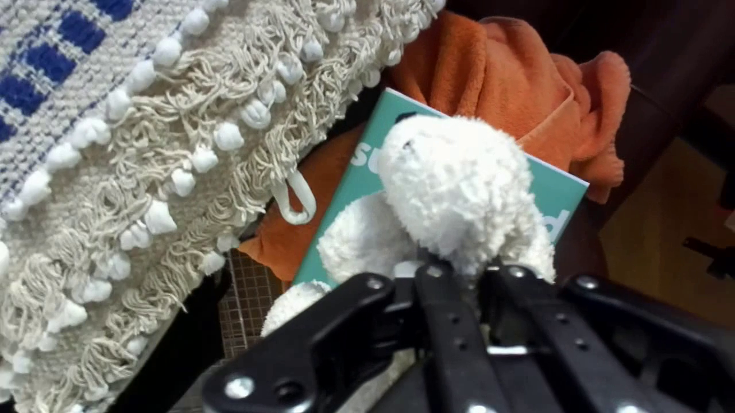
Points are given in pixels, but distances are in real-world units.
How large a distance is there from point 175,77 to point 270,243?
167mm

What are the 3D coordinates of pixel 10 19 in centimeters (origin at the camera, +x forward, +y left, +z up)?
(20.6, 17.6, 9.3)

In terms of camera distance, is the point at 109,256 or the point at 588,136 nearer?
the point at 109,256

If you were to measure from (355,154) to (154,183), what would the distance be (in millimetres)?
132

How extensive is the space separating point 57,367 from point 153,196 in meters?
0.121

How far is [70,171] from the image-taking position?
0.218m

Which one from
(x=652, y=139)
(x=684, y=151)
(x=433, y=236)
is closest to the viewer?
(x=433, y=236)

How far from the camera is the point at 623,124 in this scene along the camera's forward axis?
498 millimetres

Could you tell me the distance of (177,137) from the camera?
0.752 feet

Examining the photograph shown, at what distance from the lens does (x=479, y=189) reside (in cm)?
13.6

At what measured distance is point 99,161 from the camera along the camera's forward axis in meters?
0.220

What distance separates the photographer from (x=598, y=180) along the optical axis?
1.602 ft

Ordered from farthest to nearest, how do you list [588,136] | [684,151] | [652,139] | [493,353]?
1. [684,151]
2. [652,139]
3. [588,136]
4. [493,353]

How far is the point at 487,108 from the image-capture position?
355mm

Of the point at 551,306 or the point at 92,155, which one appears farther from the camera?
the point at 92,155

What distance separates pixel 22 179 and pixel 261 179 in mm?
118

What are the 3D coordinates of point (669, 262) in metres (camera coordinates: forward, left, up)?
(1.198, -0.848, -0.154)

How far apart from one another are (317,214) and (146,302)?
131mm

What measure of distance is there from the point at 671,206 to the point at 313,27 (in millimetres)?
1275

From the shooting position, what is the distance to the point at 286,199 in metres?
0.277

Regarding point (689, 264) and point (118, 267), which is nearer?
point (118, 267)

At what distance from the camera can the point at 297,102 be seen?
0.255m

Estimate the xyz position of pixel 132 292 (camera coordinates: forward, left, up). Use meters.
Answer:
(0.250, 0.141, -0.050)
